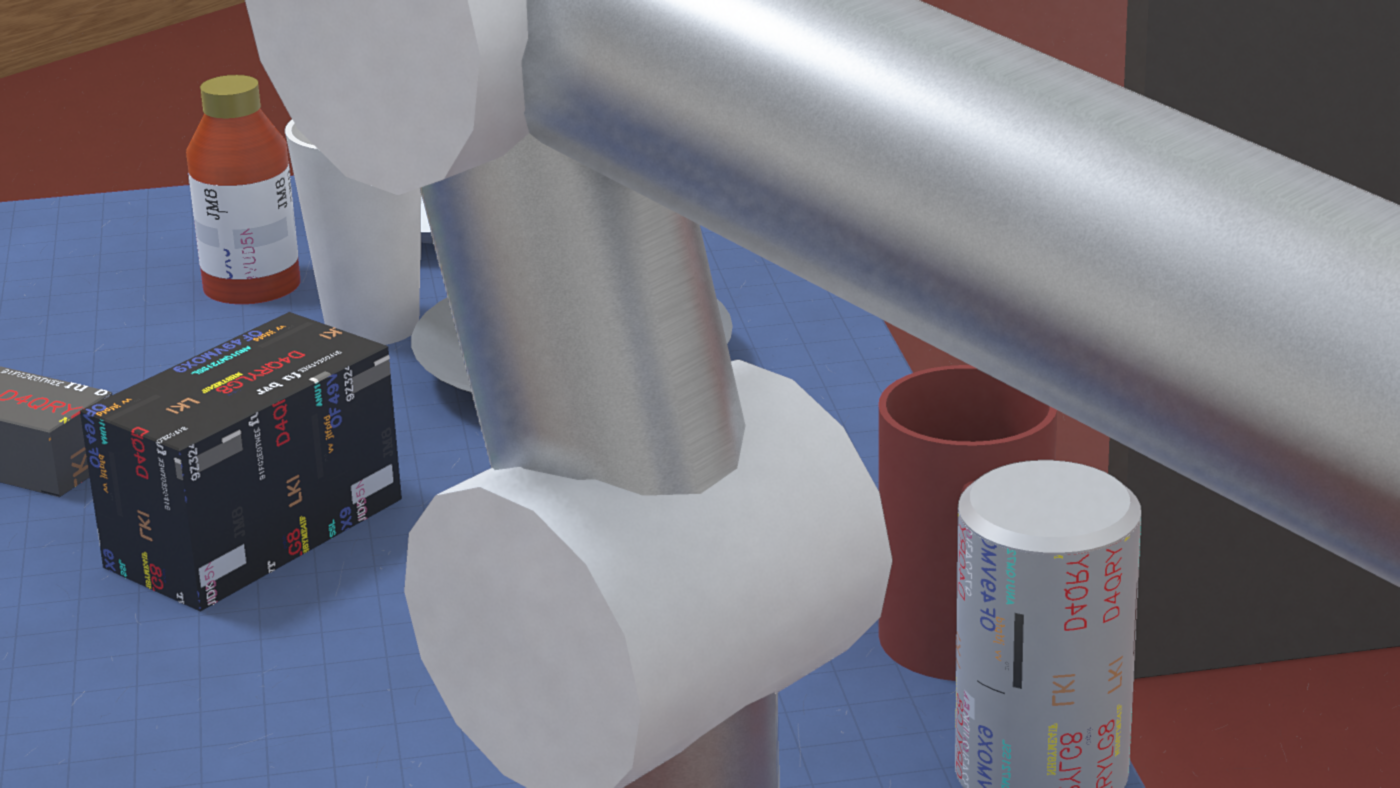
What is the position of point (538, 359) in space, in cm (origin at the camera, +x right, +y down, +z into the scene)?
(-4.6, -1.0, 76.9)

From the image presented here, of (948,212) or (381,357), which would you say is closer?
(948,212)

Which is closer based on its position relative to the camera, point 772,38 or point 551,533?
point 772,38

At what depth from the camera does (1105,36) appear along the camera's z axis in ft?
14.246

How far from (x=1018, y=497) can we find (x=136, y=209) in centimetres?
75.7

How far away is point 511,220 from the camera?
2.482 feet

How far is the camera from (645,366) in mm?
771

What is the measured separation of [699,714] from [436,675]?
3.53 inches

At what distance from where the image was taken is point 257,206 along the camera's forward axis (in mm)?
1440

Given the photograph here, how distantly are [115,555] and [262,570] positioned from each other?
0.065 metres

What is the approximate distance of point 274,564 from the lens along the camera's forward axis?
1.203 meters

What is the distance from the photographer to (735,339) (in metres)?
1.404

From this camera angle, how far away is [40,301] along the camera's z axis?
147.4cm

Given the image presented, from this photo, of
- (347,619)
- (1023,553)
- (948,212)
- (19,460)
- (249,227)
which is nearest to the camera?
(948,212)

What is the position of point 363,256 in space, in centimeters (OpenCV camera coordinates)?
(-17.1, -7.0, 138.2)

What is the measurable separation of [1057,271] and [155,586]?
26.06 inches

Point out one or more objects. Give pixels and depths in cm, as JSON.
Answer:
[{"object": "can", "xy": [1046, 627], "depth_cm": 97.7}, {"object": "bottle", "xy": [241, 197], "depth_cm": 143.5}]

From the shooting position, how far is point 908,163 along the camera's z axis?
645 millimetres
